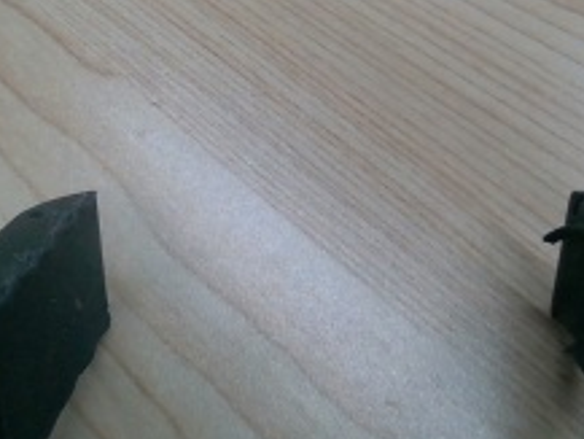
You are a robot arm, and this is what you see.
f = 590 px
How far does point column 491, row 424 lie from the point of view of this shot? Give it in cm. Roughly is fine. 10 centimeters
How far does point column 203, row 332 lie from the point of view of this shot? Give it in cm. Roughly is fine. 10 centimeters
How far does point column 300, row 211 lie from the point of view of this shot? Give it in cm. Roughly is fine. 11 centimeters
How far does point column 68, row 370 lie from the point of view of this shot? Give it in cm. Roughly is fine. 8 centimeters
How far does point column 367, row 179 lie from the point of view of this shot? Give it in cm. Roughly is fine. 12 centimeters
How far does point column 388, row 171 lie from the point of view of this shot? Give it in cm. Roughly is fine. 12 centimeters
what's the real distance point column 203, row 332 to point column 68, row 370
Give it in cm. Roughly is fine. 3 centimeters
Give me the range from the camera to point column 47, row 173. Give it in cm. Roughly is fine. 11 centimeters
